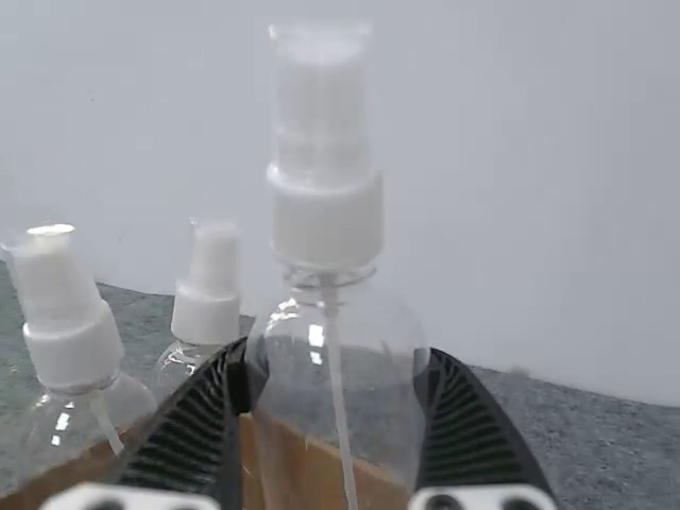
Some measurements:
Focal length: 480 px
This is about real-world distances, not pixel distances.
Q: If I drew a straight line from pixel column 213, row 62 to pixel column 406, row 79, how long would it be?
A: About 0.153 m, straight-line.
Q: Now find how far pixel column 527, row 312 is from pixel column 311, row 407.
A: That's roughly 0.289 m.
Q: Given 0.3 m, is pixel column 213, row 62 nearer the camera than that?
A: No.
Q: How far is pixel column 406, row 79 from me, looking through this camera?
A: Estimated at 0.337 m.
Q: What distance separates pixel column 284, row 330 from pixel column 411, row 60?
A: Roughly 0.276 m.
